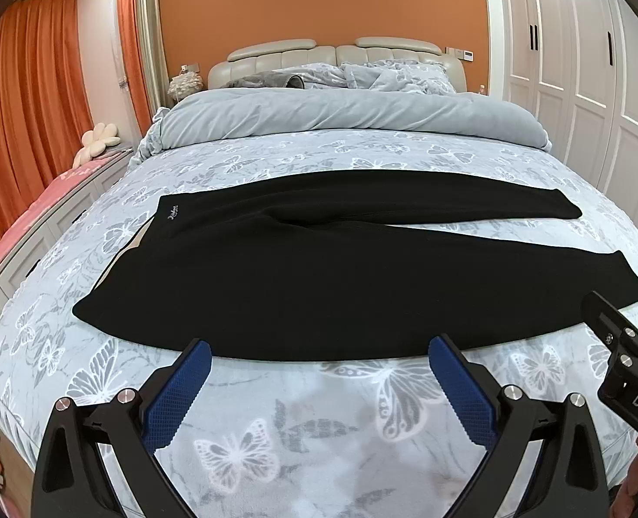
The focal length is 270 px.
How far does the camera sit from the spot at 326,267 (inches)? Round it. From the viewpoint of this photo, the spot at 326,267 is 12 in away.
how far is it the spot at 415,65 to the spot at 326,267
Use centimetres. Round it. The spot at 415,65 and the spot at 326,267 are 162 cm apart.
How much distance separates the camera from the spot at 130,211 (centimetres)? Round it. In camera coordinates, the spot at 130,211 has a depth of 52 cm.
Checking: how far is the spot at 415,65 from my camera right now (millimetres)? Seen from the camera, the spot at 415,65 lies at a depth of 1246 mm.
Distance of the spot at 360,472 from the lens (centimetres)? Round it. The estimated depth of the spot at 360,472 from the camera is 15 cm.
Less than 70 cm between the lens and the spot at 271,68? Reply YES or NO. NO
